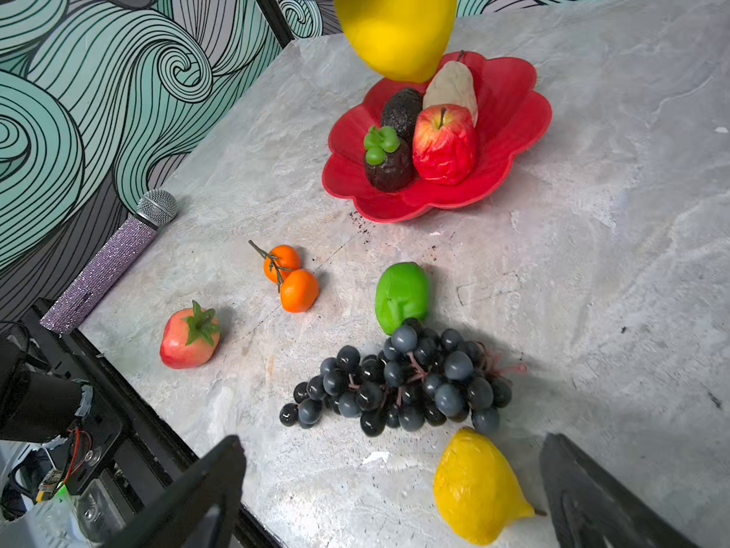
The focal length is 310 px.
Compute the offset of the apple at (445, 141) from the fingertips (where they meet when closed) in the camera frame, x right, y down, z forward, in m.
(0.053, -0.170, 0.210)
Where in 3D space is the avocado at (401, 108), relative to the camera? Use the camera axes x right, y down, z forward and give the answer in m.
(0.011, -0.181, 0.367)
